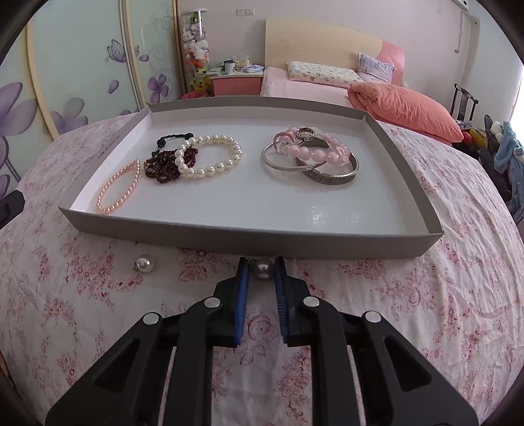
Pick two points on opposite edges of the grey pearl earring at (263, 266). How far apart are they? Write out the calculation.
Real span ~ 1.4 cm
Opposite edges: (263, 257), (263, 279)
Span in the image = 279 - 257 = 22 px
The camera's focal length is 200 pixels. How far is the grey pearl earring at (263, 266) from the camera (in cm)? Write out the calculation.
Depth = focal length * real span / span in the image = 200 * 1.4 / 22 = 12.7 cm
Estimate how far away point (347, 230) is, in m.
0.147
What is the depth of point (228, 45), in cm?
146.7
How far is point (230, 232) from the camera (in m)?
0.107
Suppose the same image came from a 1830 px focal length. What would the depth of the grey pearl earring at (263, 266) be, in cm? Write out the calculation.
Depth = focal length * real span / span in the image = 1830 * 1.4 / 22 = 116.5 cm
